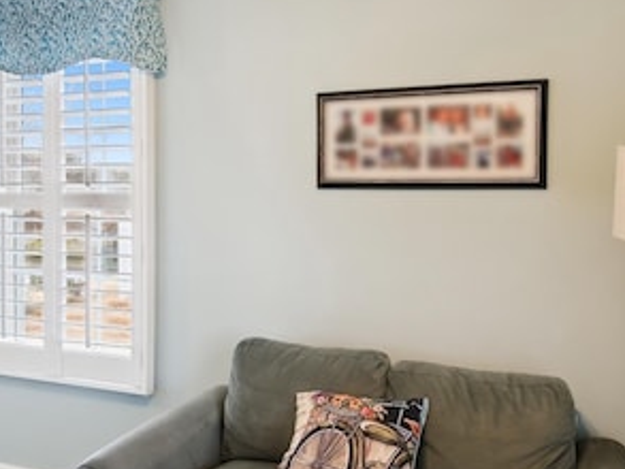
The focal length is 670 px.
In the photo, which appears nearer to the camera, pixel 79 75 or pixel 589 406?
pixel 589 406

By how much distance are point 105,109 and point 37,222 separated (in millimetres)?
660

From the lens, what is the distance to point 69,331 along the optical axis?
3121 millimetres

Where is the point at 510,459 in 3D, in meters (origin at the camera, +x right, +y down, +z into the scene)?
(0.62, 0.71, 2.08)

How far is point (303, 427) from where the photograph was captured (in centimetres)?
215

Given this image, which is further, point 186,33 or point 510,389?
point 186,33

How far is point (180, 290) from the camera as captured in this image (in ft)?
9.69

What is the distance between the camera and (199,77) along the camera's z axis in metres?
2.90

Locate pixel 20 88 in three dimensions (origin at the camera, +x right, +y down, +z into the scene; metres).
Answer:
(-1.41, -0.70, 3.22)

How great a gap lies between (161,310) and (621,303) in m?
1.88

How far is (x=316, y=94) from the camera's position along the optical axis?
2699mm

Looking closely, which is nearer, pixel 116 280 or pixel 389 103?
pixel 389 103

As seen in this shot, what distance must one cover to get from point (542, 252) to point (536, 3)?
2.89 feet

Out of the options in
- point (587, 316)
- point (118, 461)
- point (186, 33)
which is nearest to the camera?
point (118, 461)

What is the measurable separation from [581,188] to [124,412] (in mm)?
2185

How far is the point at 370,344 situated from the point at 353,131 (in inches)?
33.2

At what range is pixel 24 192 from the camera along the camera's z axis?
127 inches

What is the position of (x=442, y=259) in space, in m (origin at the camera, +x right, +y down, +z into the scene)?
(0.49, 0.09, 2.52)

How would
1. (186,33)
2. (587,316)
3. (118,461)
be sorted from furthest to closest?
(186,33)
(587,316)
(118,461)

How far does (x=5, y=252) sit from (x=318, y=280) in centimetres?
163

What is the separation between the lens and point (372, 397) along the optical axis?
2294 mm

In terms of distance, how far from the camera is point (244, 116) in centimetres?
283

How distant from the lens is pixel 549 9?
2369 mm
